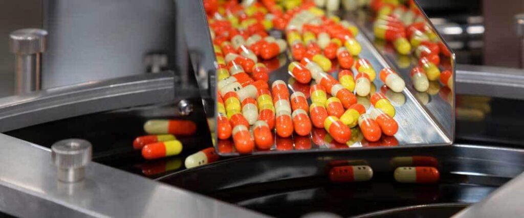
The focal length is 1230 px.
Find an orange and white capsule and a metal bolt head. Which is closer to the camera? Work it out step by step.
Orange and white capsule: pixel (170, 127), depth ≈ 54.5 cm
Metal bolt head: pixel (71, 158), depth ≈ 40.6 cm
Comparison: 40.6 < 54.5
Answer: metal bolt head
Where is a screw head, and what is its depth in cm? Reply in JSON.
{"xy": [27, 41], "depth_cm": 55.5}
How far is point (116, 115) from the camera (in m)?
0.55
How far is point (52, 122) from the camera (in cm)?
52.7
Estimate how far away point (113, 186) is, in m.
0.41
